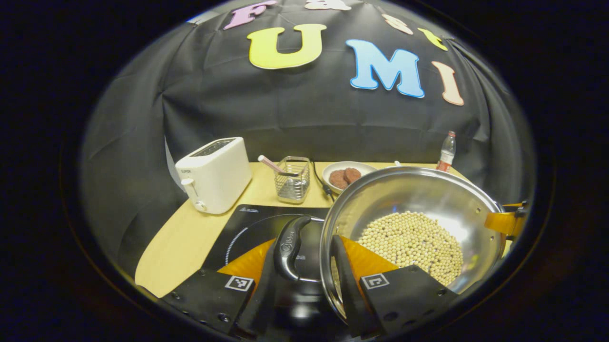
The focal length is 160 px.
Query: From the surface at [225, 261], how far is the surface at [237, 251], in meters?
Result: 0.032 m
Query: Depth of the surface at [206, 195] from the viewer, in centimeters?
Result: 33.2 cm
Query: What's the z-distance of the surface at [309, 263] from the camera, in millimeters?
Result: 194 mm
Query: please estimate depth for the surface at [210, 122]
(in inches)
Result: 22.6 in
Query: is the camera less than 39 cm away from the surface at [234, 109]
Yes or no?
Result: No
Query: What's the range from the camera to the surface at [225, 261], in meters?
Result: 0.190 m
